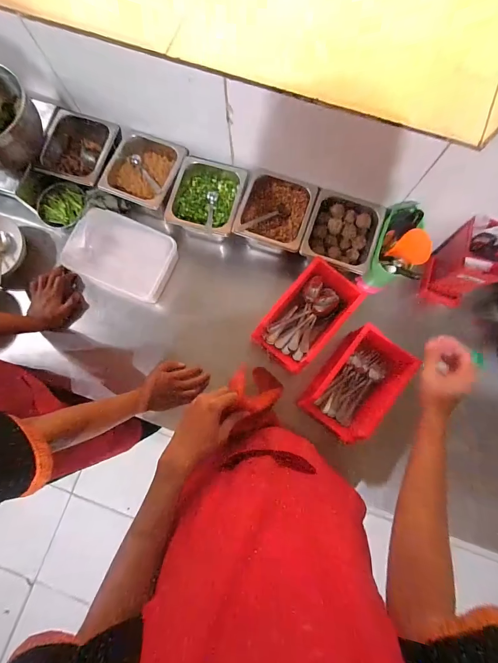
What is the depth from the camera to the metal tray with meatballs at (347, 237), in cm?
73.0
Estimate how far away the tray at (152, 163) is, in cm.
78.1
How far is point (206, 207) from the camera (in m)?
0.727
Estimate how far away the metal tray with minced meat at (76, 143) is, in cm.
80.2
